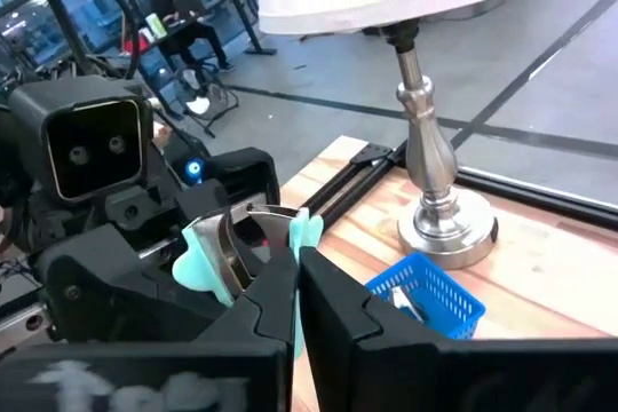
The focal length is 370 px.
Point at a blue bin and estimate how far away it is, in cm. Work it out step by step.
Pixel: (454, 309)
Opposite edges: (390, 269), (477, 322)
Size in the image = √((477 − 390)² + (322 − 269)²) = 102 px
Real size ≈ 11.7 cm
Depth = focal length × real size ÷ size in the image = 370 × 11.7 ÷ 102 = 42.4 cm
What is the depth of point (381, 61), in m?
3.14
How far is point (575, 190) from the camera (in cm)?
150.6
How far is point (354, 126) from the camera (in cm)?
259.4
